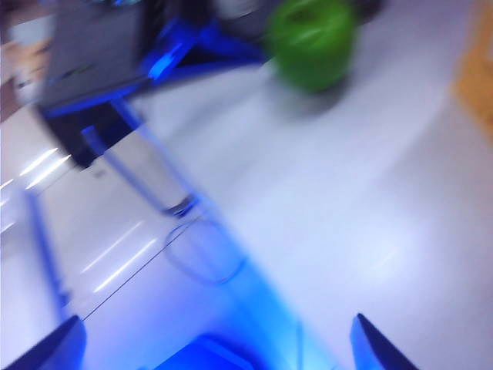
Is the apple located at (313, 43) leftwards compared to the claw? nope
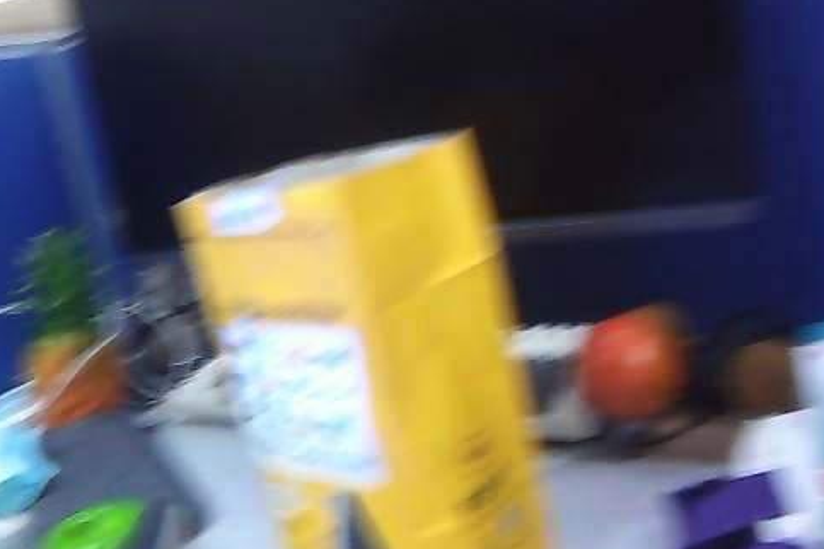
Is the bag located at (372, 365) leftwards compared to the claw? nope
